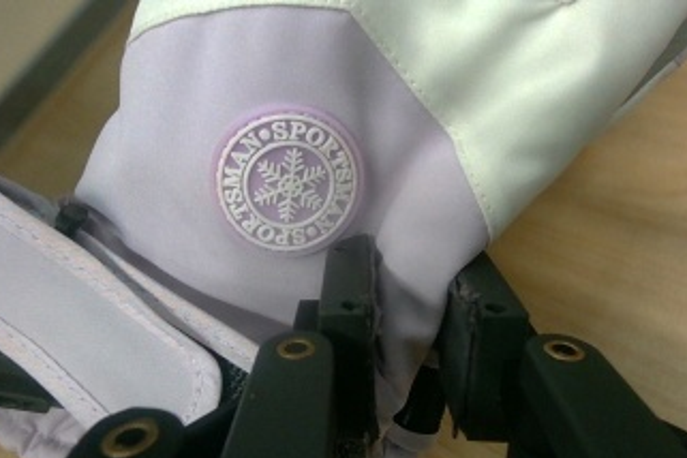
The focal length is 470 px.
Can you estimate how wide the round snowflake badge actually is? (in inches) 1.0in
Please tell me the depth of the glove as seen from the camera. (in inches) 3.1in
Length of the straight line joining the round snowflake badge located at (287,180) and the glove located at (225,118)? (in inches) 0.6in
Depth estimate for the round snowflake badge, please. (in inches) 3.3in
